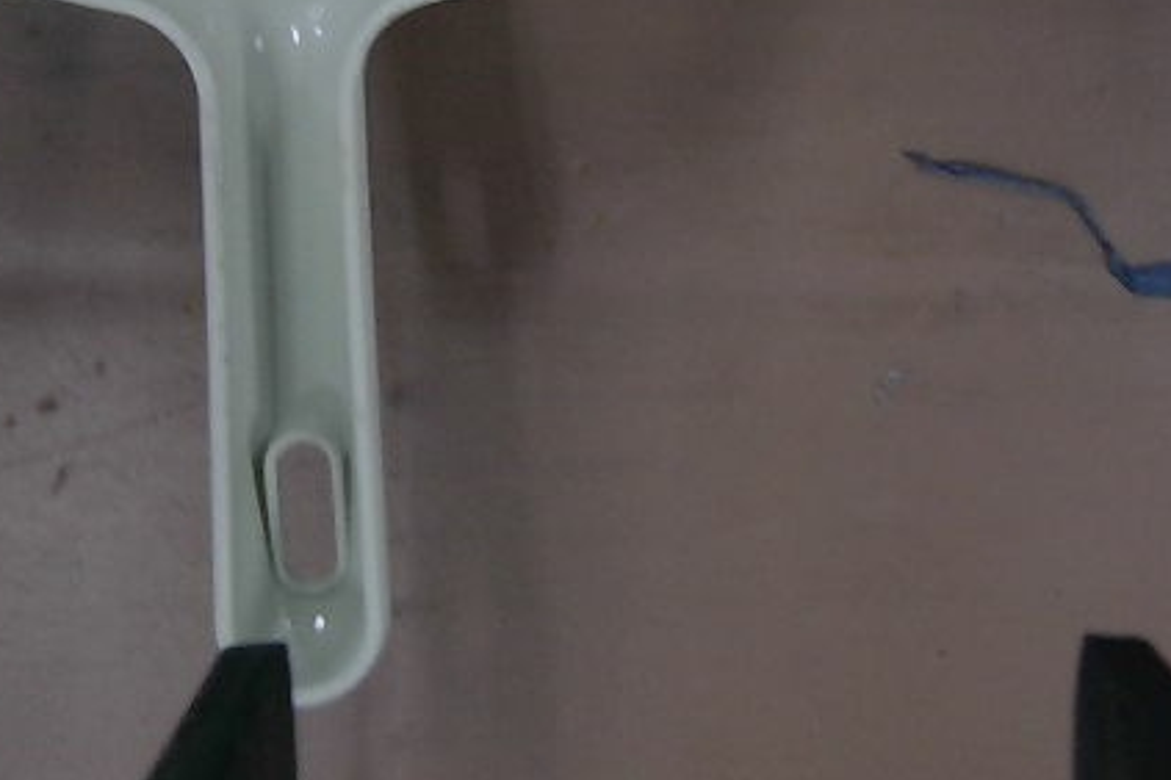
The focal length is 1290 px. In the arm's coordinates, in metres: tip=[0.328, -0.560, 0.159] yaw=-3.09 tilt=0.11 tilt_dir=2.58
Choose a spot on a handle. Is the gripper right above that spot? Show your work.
Handle: pixel (280, 62)
Going straight down, the gripper lands at: (571, 322)
Error right in the picture ≈ -0.058 m
Error up in the picture ≈ 0.071 m
Picture right, in the arm's axes = (cos(yaw), sin(yaw)) = (cos(-3.09), sin(-3.09)) = (-0.999, -0.052)
Picture up, in the arm's axes = (-sin(yaw), cos(yaw)) = (0.052, -0.999)
Move = error right * picture right + error up * picture up = -0.058 * (-0.999, -0.052) + 0.071 * (0.052, -0.999) = (0.062, -0.068) m
Target = tip + move = (0.328, -0.560) + (0.062, -0.068) = (0.390, -0.628) m
Distance to move = sqrt(0.062^2 + (-0.068)^2) = 0.092 m
Lined up (within 0.02 m)? 0.092 >= 0.02, so no
